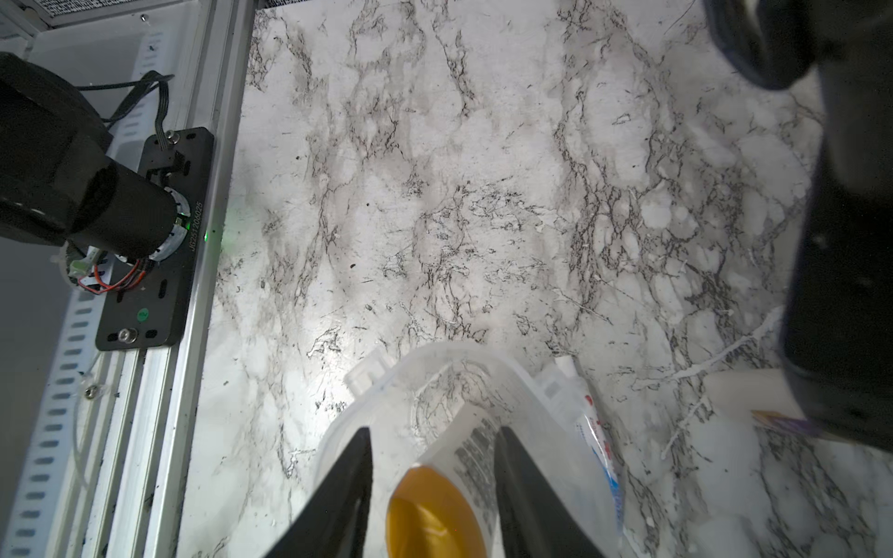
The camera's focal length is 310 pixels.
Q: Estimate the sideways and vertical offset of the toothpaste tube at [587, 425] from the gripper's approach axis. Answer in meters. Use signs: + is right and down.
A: (0.097, 0.085)
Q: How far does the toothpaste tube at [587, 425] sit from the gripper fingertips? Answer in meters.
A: 0.150
